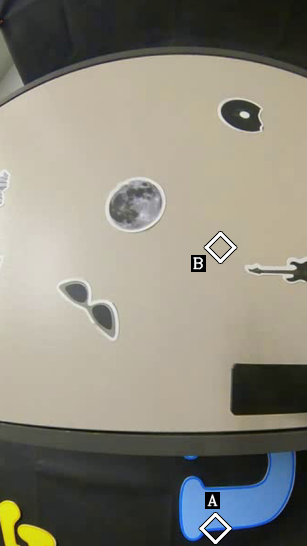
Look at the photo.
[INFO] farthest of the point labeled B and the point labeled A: The point labeled A.
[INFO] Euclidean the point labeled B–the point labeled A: 0.646 m.
